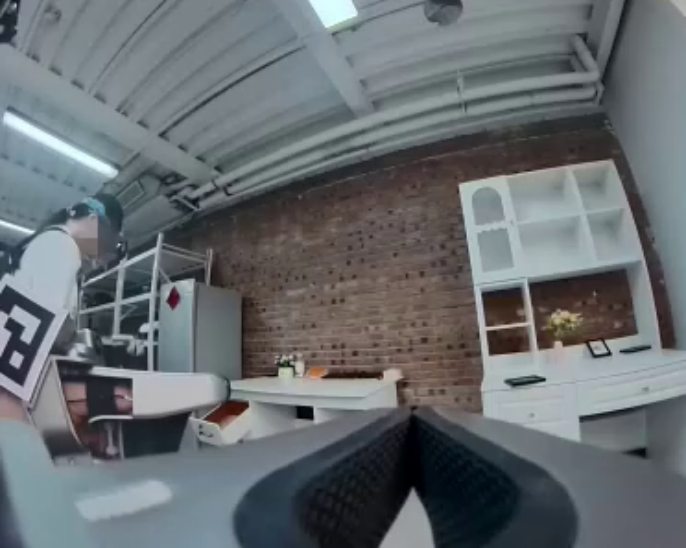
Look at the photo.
**What depth would a depth sensor at the camera report for the spot at column 415, row 262?**
6.3 feet

**What margin of depth does the spot at column 325, row 242 have over the spot at column 491, row 154?**
1.8 feet

**Taking 10 feet as the threshold, is the spot at column 354, row 351 beyond it from the camera? Reply YES or NO.**
NO

**Along the viewing direction, how far away is the spot at column 375, row 161?**
7.4 feet

**Along the viewing direction, how far away is the spot at column 264, row 329?**
8.1 feet

**From this vantage point, how far off is the spot at column 334, row 266?**
7.3 feet

**what's the real distance the spot at column 491, row 154 to the spot at column 264, row 329**
7.7 feet

